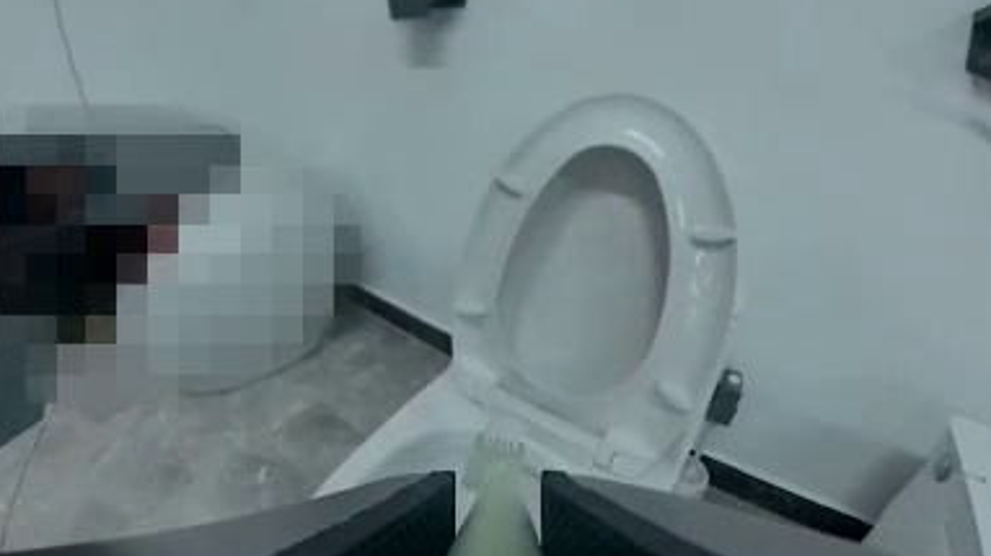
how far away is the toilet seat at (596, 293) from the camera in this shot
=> Roughly 50.1 cm.
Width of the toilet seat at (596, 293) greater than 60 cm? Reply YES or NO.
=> NO.
